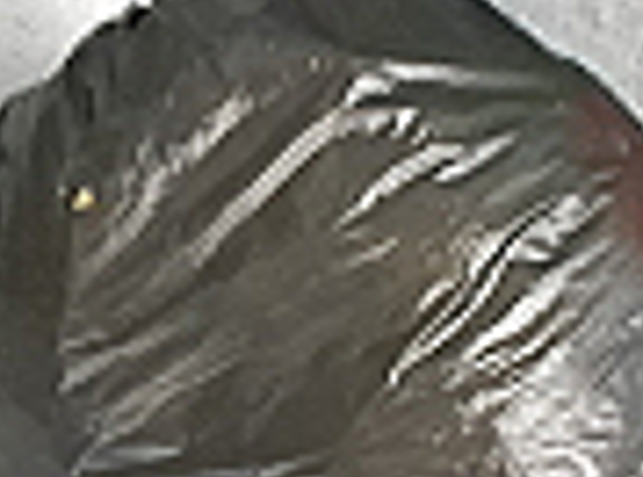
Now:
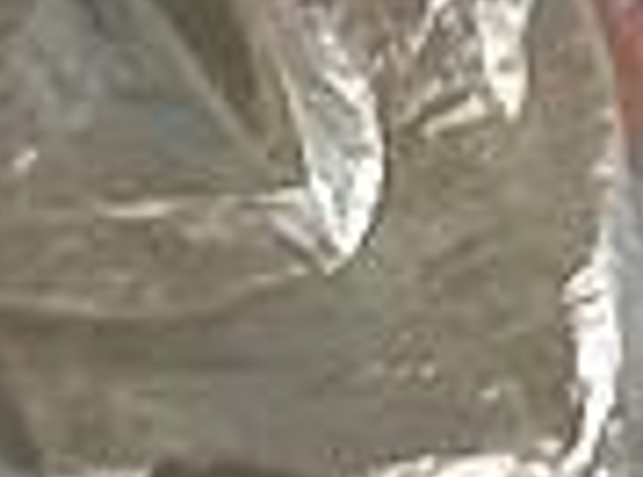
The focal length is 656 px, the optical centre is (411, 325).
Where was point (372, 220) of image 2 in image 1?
out of view
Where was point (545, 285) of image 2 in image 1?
out of view
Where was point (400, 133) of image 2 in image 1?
out of view
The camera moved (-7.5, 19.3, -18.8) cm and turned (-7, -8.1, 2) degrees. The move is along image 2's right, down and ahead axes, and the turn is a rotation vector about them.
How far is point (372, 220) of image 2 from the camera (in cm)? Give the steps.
Match in image 1: out of view, so can't triangulate
Estimated depth: about 12.7 cm
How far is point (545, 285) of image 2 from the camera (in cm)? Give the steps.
Match in image 1: out of view, so can't triangulate
Estimated depth: about 11.9 cm
